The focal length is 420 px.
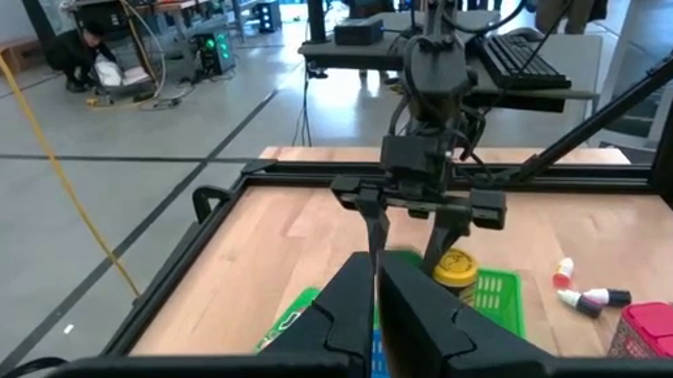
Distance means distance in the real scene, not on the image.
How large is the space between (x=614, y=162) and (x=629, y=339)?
1.614 feet

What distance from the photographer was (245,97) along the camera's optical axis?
4.19 m

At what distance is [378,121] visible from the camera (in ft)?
10.68

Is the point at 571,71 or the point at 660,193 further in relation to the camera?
the point at 571,71

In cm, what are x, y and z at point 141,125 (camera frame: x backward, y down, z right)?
(-376.6, -56.9, -175.9)

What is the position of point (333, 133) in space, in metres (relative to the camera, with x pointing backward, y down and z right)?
(-3.128, -0.409, -0.027)

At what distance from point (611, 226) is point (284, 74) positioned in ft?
14.61

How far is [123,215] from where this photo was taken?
2.43m

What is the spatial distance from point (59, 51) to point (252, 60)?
2147mm

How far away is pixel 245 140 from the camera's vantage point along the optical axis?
10.698ft

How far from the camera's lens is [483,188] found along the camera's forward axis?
74.3cm

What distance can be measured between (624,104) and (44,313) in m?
2.18

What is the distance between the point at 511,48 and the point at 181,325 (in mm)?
1089

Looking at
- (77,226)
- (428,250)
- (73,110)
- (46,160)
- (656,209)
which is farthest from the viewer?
(73,110)

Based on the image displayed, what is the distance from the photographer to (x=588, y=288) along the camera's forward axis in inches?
20.78

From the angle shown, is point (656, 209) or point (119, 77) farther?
point (119, 77)

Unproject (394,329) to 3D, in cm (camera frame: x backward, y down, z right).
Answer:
(-8.8, 2.9, 1.2)

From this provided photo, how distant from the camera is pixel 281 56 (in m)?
5.29

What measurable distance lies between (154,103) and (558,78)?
4131 mm

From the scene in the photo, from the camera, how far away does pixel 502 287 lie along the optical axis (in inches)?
19.63

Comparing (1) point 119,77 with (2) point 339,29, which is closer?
(2) point 339,29

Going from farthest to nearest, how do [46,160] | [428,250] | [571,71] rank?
[46,160], [571,71], [428,250]

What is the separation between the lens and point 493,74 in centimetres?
105.9
